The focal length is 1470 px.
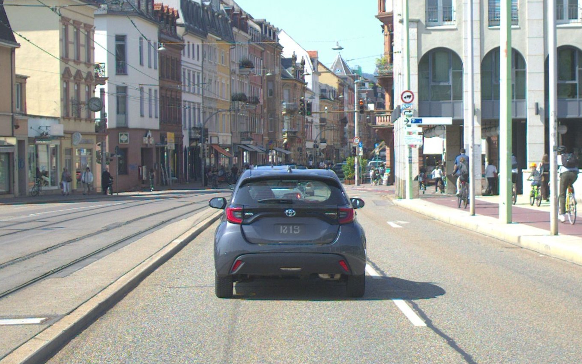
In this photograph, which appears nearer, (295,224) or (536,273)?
(295,224)

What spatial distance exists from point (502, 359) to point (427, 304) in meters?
4.36

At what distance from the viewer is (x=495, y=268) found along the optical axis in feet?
72.5

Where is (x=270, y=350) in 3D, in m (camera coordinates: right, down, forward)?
(-0.17, 1.38, 12.12)

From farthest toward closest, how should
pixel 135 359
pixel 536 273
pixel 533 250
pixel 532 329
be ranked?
pixel 533 250 > pixel 536 273 > pixel 532 329 > pixel 135 359

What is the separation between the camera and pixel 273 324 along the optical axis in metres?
14.2

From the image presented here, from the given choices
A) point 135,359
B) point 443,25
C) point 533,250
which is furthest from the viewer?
point 443,25

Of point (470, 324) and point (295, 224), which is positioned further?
point (295, 224)

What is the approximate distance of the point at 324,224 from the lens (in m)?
16.3

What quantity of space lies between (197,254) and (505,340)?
12.7m

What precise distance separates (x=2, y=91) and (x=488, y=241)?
1958 inches

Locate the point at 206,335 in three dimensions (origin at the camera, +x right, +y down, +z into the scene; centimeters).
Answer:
(-76, 137, 1327)

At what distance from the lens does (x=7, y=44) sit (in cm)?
7698

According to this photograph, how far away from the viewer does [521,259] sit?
80.0ft

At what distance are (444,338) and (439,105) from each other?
5480 centimetres

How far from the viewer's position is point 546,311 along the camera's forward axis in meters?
15.6

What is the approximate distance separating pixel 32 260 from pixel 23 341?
440 inches

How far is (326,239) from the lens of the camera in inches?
645

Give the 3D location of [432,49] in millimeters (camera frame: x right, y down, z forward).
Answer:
(6424, -5989, 66967)

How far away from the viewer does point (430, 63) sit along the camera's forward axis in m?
67.0

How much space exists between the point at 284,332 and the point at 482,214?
2771 centimetres

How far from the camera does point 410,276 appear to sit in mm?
20221

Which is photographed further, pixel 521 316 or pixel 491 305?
pixel 491 305
